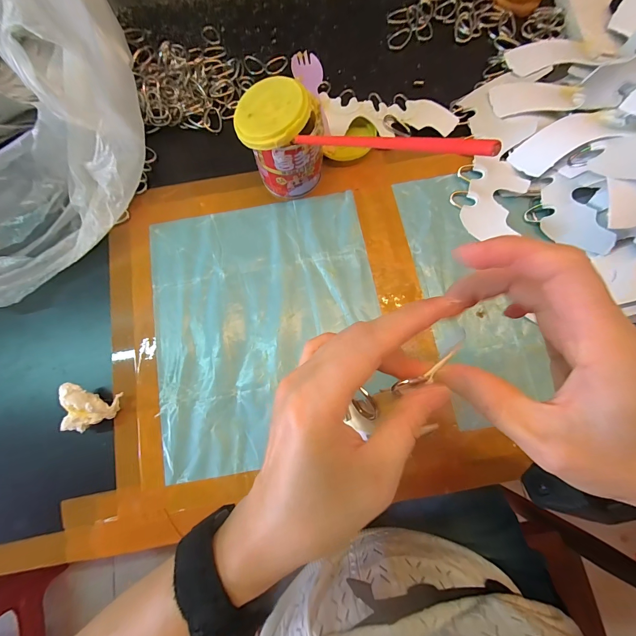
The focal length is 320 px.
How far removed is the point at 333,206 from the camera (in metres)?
0.327

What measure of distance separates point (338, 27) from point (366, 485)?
0.478m

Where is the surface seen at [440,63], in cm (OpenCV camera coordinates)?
(13.9, -28.9, 36.5)

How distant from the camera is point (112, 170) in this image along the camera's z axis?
0.281 metres

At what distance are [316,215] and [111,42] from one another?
0.800 ft

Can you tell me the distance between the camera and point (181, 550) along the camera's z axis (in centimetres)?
16.7

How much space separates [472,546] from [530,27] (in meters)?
0.591

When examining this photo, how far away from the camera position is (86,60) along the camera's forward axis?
0.833 ft

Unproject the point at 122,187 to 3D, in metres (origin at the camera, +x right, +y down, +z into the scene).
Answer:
(-0.178, -0.118, 0.292)

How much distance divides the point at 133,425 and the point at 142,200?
0.227 metres

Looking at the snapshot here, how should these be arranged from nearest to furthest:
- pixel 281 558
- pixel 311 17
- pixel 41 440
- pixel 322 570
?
pixel 281 558 < pixel 41 440 < pixel 322 570 < pixel 311 17

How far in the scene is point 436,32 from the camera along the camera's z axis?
1.220ft

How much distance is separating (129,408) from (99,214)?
0.181m

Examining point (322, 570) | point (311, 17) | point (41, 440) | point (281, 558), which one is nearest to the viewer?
point (281, 558)

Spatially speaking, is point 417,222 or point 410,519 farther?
point 410,519

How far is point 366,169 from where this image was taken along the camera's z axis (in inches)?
13.16

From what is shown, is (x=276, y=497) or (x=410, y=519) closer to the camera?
(x=276, y=497)

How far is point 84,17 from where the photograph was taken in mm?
272

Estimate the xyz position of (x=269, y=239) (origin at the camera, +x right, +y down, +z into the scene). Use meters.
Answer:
(-0.048, -0.079, 0.321)

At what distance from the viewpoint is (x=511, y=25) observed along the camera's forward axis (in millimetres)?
363

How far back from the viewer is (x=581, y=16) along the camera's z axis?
350 mm

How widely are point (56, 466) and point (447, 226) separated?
16.82 inches
